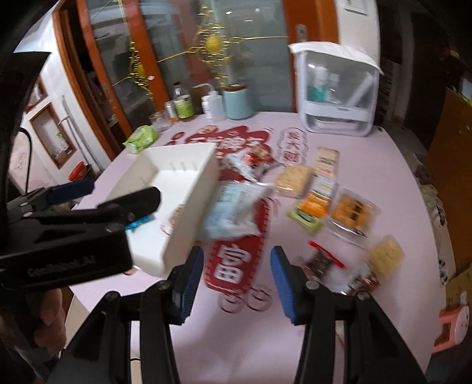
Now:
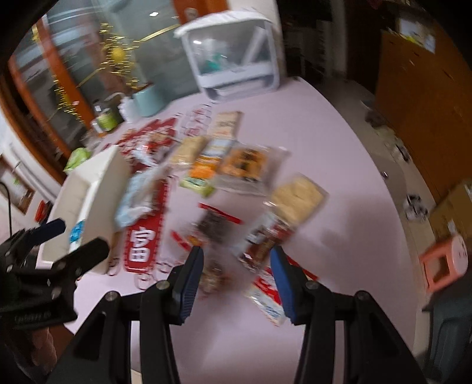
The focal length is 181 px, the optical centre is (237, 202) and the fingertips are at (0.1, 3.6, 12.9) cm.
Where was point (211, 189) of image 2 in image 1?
[318, 228]
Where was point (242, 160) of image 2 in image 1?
[353, 210]
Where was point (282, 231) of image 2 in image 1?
[373, 282]
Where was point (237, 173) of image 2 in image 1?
[348, 222]
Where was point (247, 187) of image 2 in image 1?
[352, 236]
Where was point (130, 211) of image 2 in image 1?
[232, 227]
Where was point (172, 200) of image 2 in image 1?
[272, 225]
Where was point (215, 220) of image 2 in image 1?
[324, 261]
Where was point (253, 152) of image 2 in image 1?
[360, 204]
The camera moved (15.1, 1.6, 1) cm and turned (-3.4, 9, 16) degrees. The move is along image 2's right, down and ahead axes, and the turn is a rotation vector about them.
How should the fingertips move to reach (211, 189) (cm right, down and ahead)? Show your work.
Match in image 1: (318, 228)
Lens distortion: too large to triangulate
Depth ~ 32.1 cm
Right of the camera = (x - centre x) * depth / focal length = (211 - 237) * 32.1 / 181 = -4.6 cm
Down from the camera = (y - centre y) * depth / focal length = (189 - 202) * 32.1 / 181 = -2.3 cm
Offset = (right, down, depth) - fingertips = (-4.6, -2.3, 32.1) - (0.1, 3.6, 12.9) = (-4.7, -5.9, 19.2) cm
Between the fingers? no
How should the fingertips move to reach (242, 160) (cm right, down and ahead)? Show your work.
Match in image 1: (353, 210)
Lens distortion: too large to triangulate
Depth ~ 29.9 cm
Right of the camera ~ 1.0 cm
Down from the camera ~ -7.2 cm
Offset = (right, down, depth) - fingertips = (1.0, -7.2, 29.9) - (0.1, 3.6, 12.9) = (0.9, -10.8, 17.0) cm
Between the fingers? no
